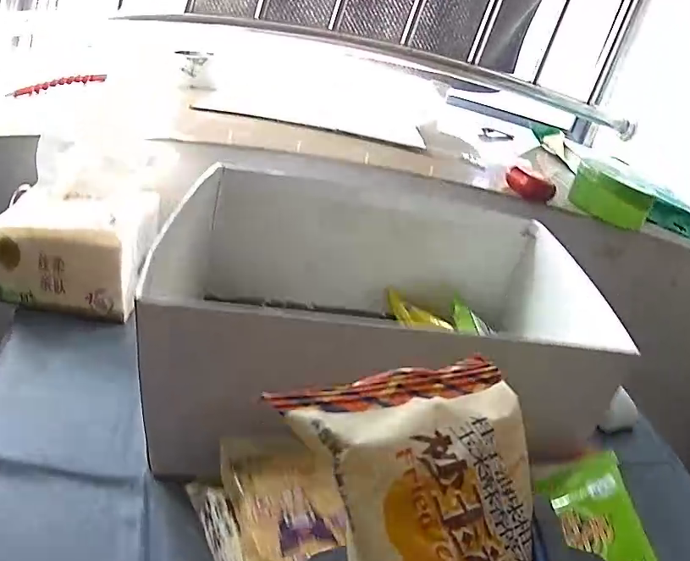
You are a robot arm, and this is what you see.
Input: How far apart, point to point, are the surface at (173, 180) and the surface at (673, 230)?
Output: approx 632 mm
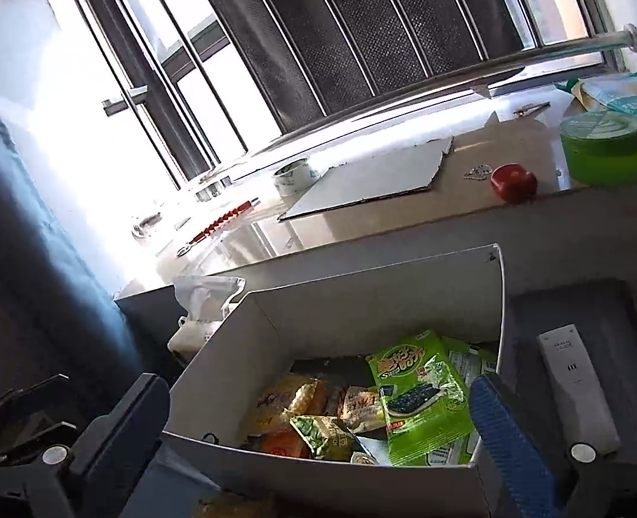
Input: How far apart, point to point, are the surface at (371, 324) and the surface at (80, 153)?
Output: approx 781 mm
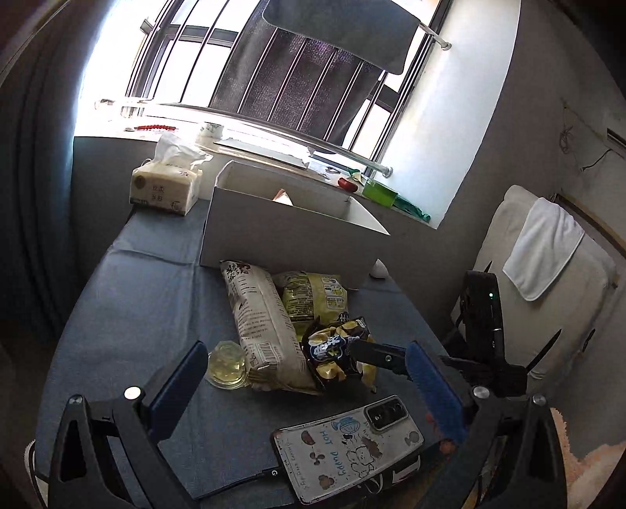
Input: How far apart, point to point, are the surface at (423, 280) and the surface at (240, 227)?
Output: approx 830 mm
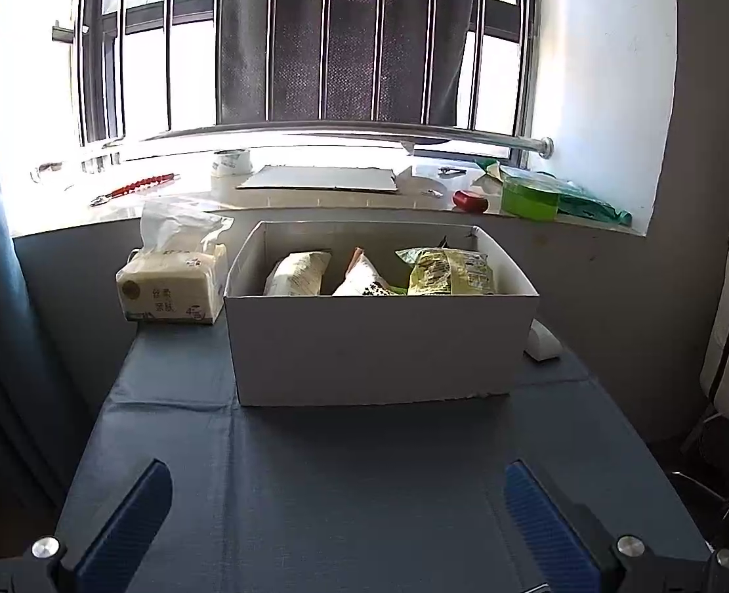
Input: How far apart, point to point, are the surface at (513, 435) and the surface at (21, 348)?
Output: approx 686 mm
